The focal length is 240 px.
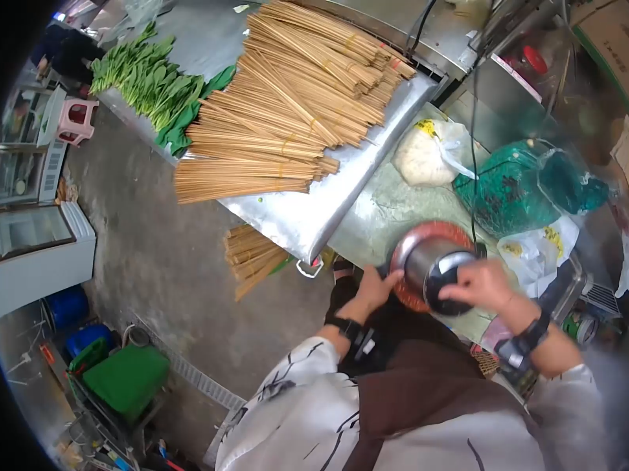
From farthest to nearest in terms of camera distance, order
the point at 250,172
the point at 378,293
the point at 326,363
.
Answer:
the point at 250,172 > the point at 378,293 > the point at 326,363

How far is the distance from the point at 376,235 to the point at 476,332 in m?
0.53

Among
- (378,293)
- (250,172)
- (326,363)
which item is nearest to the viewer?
(326,363)

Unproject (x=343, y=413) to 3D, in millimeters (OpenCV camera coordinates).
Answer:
(22, 178, 194)

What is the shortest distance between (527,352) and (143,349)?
2.60 meters

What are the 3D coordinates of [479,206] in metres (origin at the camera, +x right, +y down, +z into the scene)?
(0.429, -0.079, 0.528)

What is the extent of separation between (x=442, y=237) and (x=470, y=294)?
23.5cm

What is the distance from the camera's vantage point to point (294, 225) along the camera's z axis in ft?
1.93

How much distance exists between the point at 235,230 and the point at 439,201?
29.55 inches

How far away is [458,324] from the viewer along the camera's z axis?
0.71 m

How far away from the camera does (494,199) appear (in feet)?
1.50

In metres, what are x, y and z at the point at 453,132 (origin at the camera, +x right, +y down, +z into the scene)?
(0.388, -0.305, 0.569)

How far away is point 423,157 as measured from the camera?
565 millimetres

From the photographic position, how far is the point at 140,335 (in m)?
1.61

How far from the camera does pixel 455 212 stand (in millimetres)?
656

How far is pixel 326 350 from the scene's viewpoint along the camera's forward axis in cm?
36.1

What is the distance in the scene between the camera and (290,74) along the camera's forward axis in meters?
0.51

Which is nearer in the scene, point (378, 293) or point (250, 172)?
point (378, 293)

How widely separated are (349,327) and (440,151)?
19.13 inches

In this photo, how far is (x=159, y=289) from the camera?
4.820 feet

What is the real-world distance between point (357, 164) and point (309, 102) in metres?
0.19

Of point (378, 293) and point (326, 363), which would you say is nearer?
point (326, 363)
